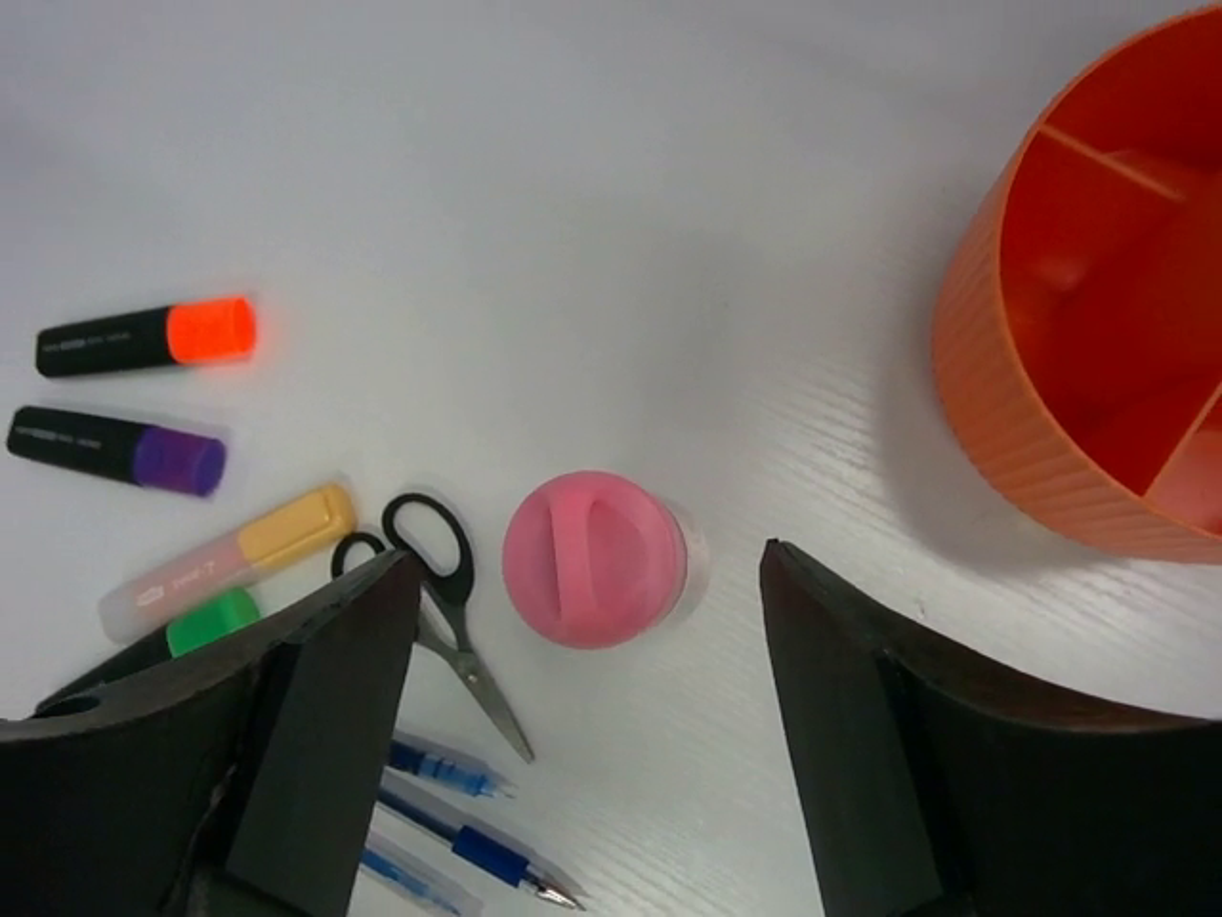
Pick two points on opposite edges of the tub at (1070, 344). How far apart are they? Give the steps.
Real size: about 13.3 cm
Opposite edges: (1075, 79), (1075, 541)
Size in the image = 541 - 79 = 462 px
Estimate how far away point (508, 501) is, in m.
0.306
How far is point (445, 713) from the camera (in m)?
0.298
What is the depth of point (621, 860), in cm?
27.9
